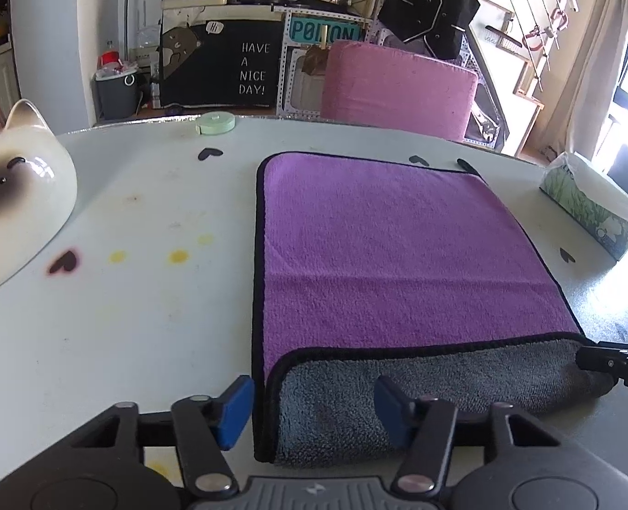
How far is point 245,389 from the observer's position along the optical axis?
11.4cm

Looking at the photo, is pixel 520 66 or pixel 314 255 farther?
pixel 520 66

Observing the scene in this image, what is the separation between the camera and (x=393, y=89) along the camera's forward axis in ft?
4.58

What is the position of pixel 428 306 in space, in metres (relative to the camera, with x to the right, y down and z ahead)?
(0.083, 0.036, 0.236)

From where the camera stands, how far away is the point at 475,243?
0.991ft

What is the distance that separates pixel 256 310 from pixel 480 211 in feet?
0.90

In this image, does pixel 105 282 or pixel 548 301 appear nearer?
pixel 105 282

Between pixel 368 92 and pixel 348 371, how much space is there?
4.775 feet

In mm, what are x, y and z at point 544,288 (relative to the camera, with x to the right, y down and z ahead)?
(224, 25, 277)

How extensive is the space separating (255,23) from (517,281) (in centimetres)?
163.5

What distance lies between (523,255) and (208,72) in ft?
5.54

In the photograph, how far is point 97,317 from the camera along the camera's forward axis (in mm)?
193

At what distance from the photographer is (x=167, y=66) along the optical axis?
4.724ft

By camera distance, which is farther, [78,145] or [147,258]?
[78,145]

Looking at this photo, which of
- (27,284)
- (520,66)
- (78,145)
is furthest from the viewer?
(520,66)

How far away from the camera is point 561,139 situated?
2.11m

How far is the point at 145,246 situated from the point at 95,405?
0.13m

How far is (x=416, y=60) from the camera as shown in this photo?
1328mm

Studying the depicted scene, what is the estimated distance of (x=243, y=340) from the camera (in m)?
0.20

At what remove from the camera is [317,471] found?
5.77 inches

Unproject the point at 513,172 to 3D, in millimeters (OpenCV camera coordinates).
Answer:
(315, -142, 471)

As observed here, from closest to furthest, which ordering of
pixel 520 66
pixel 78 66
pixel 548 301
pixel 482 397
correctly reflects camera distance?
pixel 482 397, pixel 548 301, pixel 78 66, pixel 520 66

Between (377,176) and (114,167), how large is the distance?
0.29 metres
